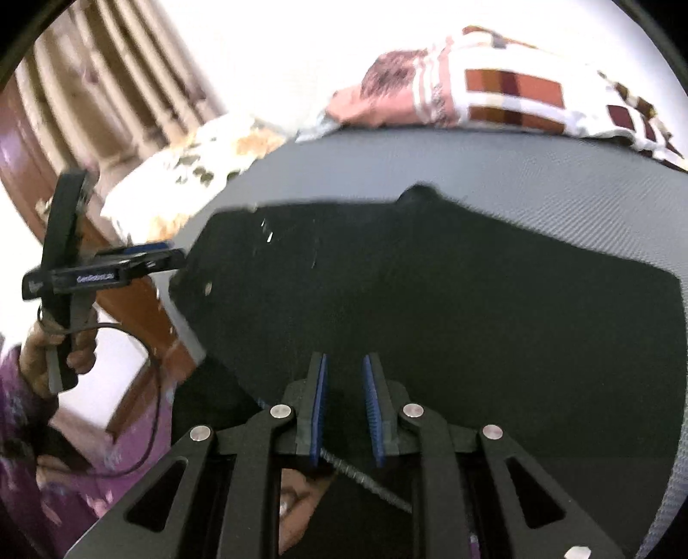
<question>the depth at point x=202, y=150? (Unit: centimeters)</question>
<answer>Measured from the camera, point x=202, y=150 is 66.5 centimetres away.</answer>
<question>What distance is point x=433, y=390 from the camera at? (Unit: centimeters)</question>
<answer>Point x=433, y=390 is at a depth of 12.5 centimetres.</answer>
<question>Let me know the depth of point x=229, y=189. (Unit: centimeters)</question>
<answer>Point x=229, y=189 is at a depth of 59.8 centimetres.</answer>
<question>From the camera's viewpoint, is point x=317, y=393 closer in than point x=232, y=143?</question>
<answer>Yes.</answer>
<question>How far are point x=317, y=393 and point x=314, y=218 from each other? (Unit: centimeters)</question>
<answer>distance from point x=317, y=393 to point x=314, y=218 is roughly 19.2 centimetres</answer>
